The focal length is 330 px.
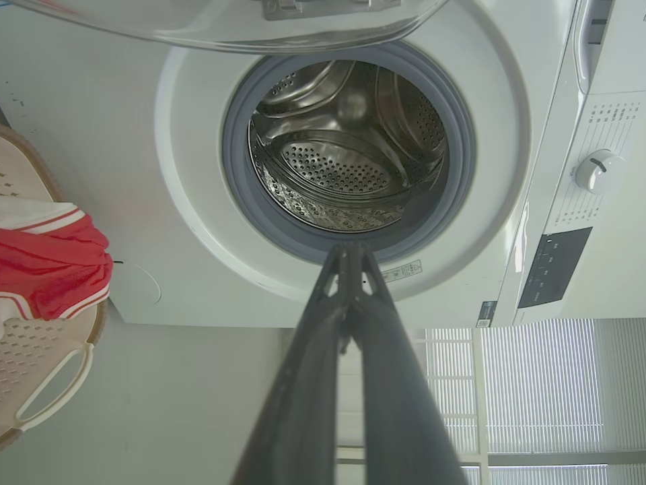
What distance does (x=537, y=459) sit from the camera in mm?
1488

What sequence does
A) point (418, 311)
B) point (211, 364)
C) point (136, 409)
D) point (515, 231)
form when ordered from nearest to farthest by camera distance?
point (515, 231)
point (418, 311)
point (136, 409)
point (211, 364)

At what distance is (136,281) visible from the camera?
61.2cm

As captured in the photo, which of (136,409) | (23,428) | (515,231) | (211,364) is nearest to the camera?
(23,428)

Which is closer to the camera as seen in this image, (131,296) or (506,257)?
(506,257)

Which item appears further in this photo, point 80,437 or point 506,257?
point 80,437

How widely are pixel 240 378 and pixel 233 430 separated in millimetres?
175

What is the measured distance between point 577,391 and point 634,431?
265mm

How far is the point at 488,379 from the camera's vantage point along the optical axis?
63.91 inches

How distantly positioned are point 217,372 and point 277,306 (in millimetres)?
667

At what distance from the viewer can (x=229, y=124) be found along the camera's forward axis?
1.440 ft

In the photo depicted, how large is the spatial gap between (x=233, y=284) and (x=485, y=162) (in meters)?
0.44

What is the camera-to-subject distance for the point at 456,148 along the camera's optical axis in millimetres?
416

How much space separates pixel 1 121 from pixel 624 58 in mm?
807

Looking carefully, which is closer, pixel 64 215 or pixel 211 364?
pixel 64 215

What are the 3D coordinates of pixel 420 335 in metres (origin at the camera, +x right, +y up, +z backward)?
(0.511, -0.488, -1.707)

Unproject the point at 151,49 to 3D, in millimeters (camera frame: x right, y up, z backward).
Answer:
(-196, 220, -382)

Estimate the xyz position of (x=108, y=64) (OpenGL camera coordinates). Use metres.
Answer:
(-0.254, 0.211, -0.399)

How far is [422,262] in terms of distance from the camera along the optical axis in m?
0.53

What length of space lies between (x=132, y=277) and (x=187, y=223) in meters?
0.18

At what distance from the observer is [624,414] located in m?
1.37

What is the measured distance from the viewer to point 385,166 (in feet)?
2.65

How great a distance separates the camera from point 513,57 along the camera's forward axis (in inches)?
13.22
